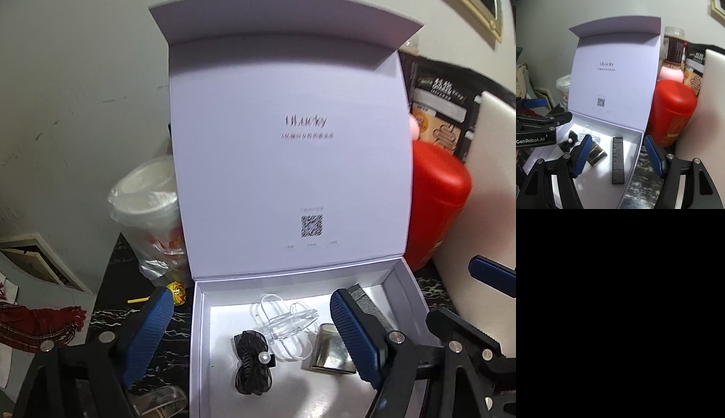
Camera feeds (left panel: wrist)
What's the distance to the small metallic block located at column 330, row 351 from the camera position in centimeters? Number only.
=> 16.8
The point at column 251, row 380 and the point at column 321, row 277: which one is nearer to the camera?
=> point at column 251, row 380
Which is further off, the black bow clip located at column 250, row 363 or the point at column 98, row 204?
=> point at column 98, row 204
